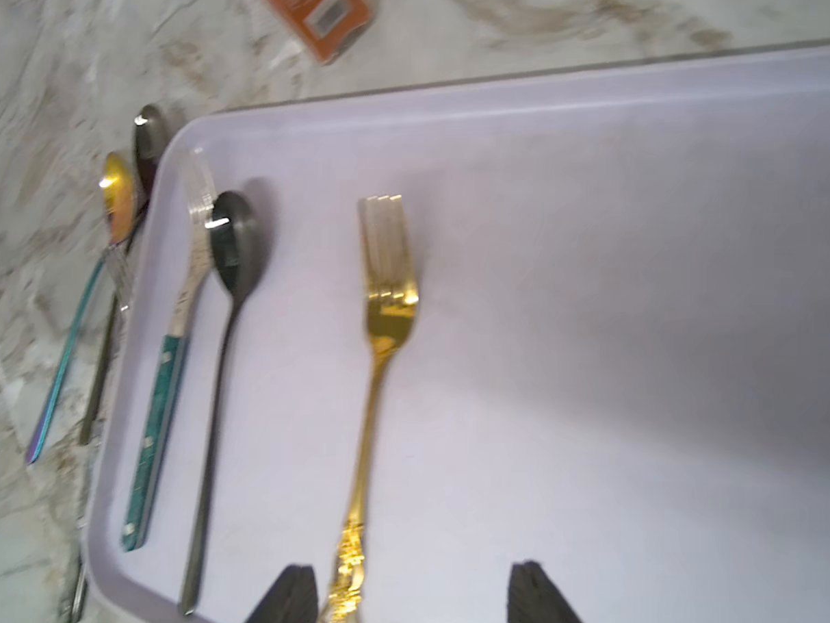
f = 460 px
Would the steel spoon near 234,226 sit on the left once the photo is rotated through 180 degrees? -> No.
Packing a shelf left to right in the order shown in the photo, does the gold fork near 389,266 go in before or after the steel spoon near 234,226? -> After.
